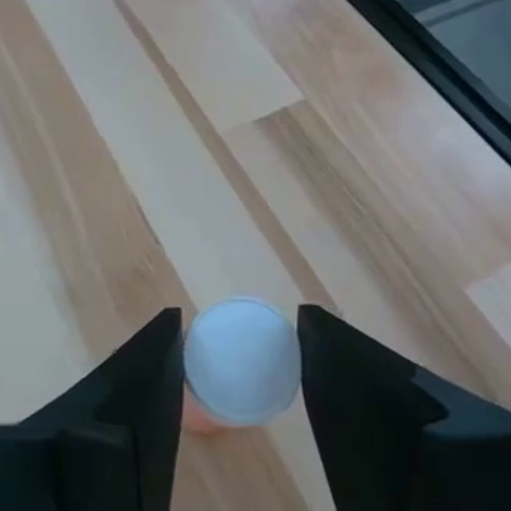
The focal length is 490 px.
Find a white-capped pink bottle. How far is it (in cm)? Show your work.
Position in the image: (238, 363)
Opposite edges: (242, 298), (242, 425)
Size in pixels = 425 − 298 = 127 px
Actual size ≈ 2.7 cm
Distance = focal length × actual size ÷ size in pixels = 490 × 2.7 ÷ 127 = 10.4 cm
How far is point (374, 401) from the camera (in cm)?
6.7
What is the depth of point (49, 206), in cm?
19.1
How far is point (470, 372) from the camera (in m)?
0.162
